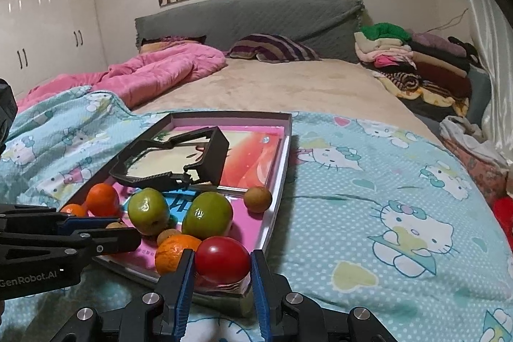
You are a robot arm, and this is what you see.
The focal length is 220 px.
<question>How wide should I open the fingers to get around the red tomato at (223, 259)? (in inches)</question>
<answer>Roughly 1.1 in</answer>
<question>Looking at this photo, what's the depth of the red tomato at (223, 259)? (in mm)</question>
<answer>Roughly 107 mm</answer>
